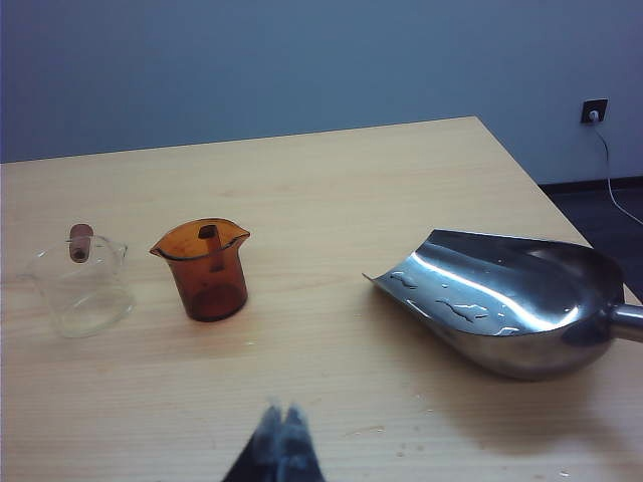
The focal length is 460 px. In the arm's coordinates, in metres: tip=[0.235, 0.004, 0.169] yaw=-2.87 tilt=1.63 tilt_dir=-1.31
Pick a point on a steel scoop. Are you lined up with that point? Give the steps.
Steel scoop: at (502, 302)
Where the gripper would land, going straight down: below the picture
Offset right in the picture ~ 0.116 m
Offset up in the picture ~ 0.198 m
Picture right, in the arm's axes = (cos(yaw), sin(yaw)) = (cos(-2.87), sin(-2.87)) = (-0.963, -0.268)
Picture up, in the arm's axes = (-sin(yaw), cos(yaw)) = (0.268, -0.963)
Move = offset right * picture right + offset up * picture up = 0.116 * (-0.963, -0.268) + 0.198 * (0.268, -0.963) = (-0.059, -0.222) m
New position = tip + move = (0.235, 0.004) + (-0.059, -0.222) = (0.176, -0.218) m
Distance to move = sqrt((-0.059)**2 + (-0.222)**2) = 0.230 m
Lined up (within 0.02 m)? 0.230 >= 0.02, so no
